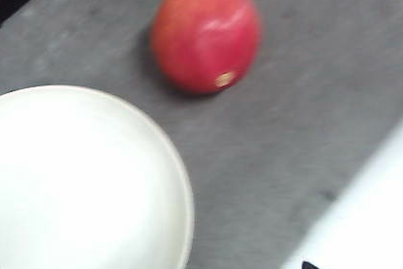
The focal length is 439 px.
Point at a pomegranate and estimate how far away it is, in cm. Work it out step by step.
Position in the image: (205, 34)
Edge pixels: (155, 61), (257, 9)
Apparent size = √((257 − 155)² + (61 − 9)²) = 114 px
True size ≈ 8.2 cm
Distance from the camera = focal length × true size ÷ apparent size = 439 × 8.2 ÷ 114 = 31.6 cm
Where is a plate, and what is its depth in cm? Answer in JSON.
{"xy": [45, 224], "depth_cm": 32.5}
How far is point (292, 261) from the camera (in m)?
0.318
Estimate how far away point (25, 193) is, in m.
0.333
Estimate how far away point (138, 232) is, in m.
0.321
